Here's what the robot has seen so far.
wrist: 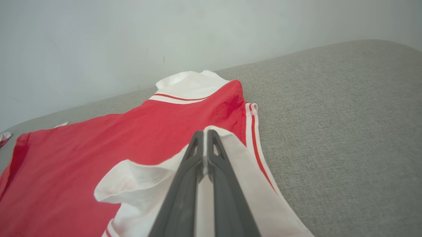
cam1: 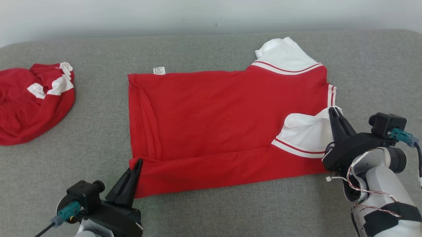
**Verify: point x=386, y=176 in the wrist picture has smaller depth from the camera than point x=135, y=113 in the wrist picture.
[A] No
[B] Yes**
B

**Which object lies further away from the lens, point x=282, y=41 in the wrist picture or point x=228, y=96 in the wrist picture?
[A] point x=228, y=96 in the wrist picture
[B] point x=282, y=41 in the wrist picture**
B

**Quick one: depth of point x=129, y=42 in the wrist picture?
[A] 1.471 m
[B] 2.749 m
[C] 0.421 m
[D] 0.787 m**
C

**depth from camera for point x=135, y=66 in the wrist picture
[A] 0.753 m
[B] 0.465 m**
B

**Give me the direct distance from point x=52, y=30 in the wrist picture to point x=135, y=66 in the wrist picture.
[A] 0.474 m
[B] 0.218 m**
B

